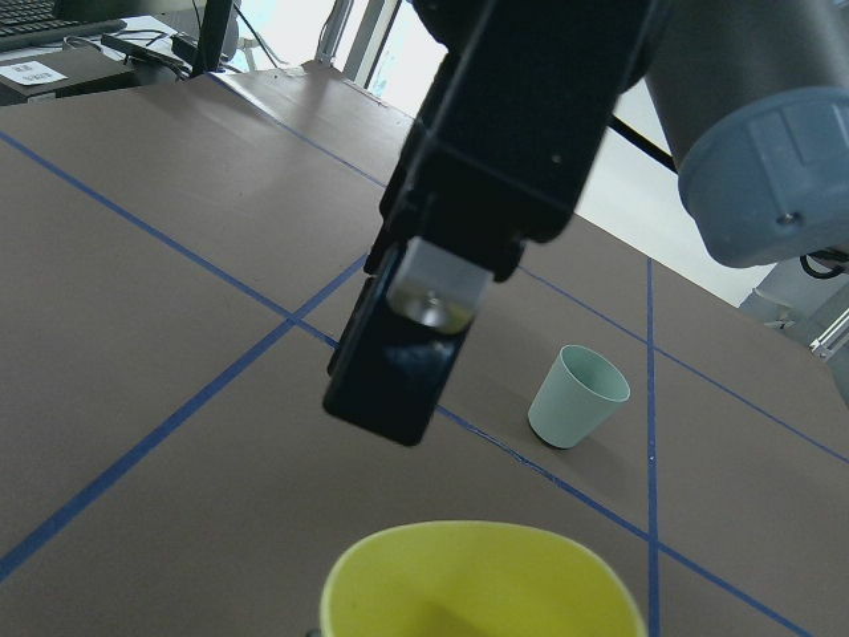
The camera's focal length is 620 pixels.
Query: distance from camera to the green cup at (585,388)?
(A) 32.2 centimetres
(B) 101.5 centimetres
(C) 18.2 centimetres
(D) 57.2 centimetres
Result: D
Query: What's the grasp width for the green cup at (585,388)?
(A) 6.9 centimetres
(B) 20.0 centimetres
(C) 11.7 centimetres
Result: A
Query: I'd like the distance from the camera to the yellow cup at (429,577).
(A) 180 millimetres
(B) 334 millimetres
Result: A
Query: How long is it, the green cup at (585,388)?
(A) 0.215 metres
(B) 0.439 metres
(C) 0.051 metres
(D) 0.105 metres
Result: D
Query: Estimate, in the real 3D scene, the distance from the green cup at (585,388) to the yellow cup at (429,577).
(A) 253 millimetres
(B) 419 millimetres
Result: B
